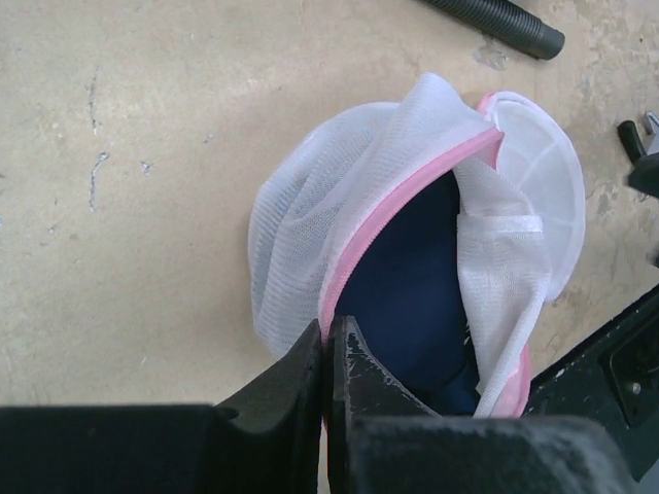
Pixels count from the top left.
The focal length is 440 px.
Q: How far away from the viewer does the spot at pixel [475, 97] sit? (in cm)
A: 33.2 cm
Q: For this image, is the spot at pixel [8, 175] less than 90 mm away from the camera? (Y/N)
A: N
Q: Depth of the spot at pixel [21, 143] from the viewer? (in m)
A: 0.218 m
